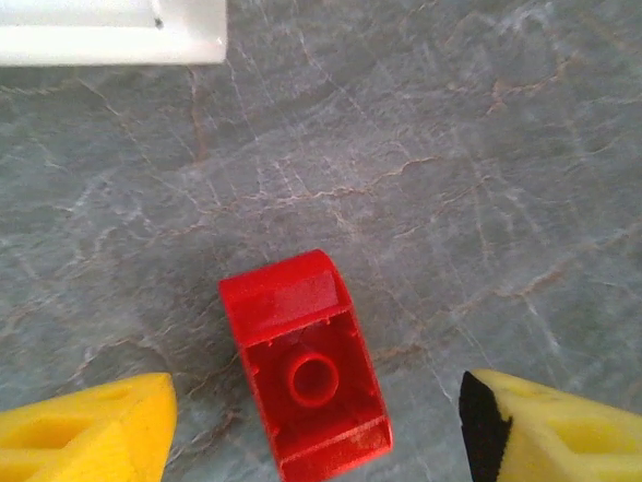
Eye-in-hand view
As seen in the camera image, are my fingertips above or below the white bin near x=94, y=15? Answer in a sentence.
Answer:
In the camera image, the fingertips are below the white bin near x=94, y=15.
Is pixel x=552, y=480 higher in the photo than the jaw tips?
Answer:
No.
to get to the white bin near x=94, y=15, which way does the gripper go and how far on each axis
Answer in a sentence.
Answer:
To land the fingertips on the white bin, translate the gripper 4.9 centimeters to the left, 7.5 centimeters up and 3.6 centimeters forward.
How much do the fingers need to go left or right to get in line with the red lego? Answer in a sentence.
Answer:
The side-to-side move that centers the gripper on the red lego is 0.1 centimeters to the left.
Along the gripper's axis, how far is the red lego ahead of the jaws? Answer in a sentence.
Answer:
Along where the gripper points, the separation between its tips and the red lego is 1.6 centimeters.
